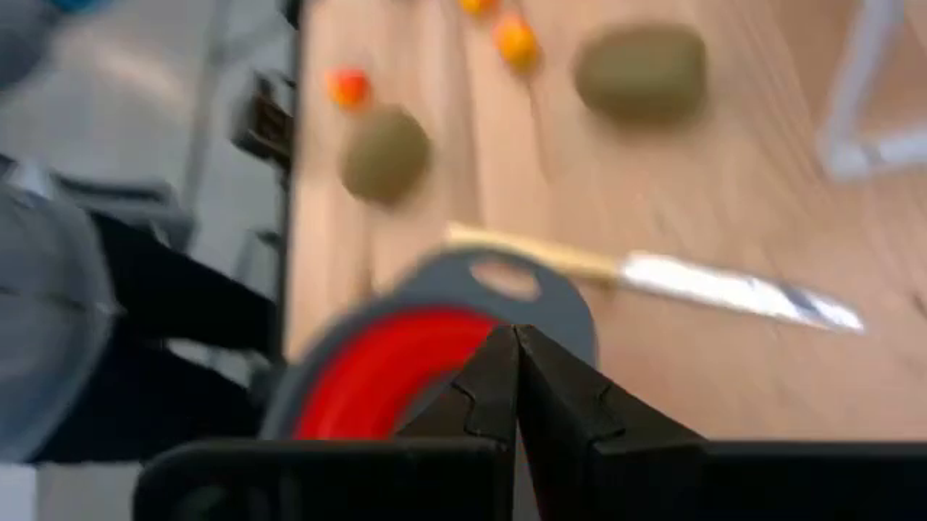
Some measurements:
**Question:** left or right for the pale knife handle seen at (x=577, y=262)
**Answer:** right

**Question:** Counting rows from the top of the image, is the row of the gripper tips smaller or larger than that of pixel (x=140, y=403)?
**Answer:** Smaller.

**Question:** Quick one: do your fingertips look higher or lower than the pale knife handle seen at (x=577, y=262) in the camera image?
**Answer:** Lower.

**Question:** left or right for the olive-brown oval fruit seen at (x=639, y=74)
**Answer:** right

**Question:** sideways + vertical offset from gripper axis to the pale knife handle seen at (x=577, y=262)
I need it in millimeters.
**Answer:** 53 right and 38 down

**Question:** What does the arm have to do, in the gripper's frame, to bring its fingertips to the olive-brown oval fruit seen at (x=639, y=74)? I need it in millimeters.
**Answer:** 79 right, 63 up and 166 forward

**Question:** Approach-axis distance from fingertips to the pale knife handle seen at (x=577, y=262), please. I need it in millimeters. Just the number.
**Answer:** 156

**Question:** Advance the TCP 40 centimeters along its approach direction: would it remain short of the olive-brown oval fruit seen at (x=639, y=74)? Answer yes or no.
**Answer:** No.

